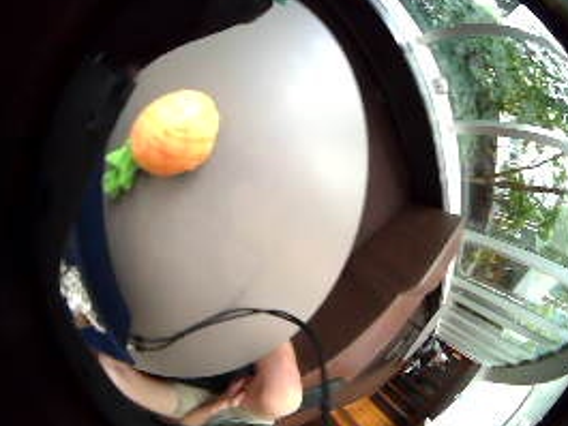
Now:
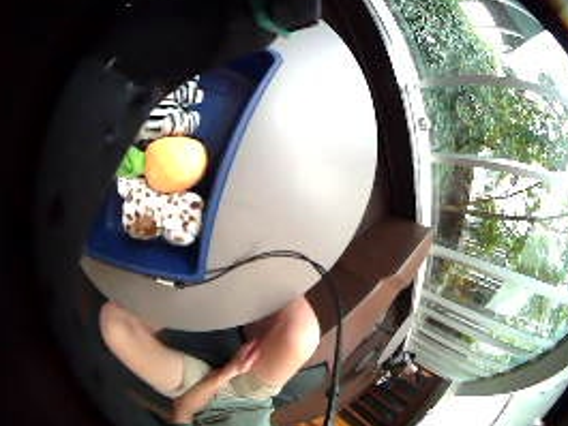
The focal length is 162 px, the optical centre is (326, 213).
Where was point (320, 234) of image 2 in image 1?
[281, 293]
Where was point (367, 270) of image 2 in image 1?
[383, 283]
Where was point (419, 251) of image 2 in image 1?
[445, 253]
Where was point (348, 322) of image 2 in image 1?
[360, 343]
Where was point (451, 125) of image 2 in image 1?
[469, 89]
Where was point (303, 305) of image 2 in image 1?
[282, 359]
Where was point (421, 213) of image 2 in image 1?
[447, 196]
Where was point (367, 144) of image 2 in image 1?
[342, 133]
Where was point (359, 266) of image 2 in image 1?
[374, 274]
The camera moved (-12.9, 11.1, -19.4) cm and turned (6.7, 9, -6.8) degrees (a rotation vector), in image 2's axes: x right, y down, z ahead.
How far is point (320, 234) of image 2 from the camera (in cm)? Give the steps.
In image 1: (281, 293)
Lens distortion: too large to triangulate
Estimated depth ~ 43.6 cm
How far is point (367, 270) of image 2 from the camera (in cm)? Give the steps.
In image 1: (383, 283)
Lens distortion: too large to triangulate
Estimated depth ~ 96.4 cm
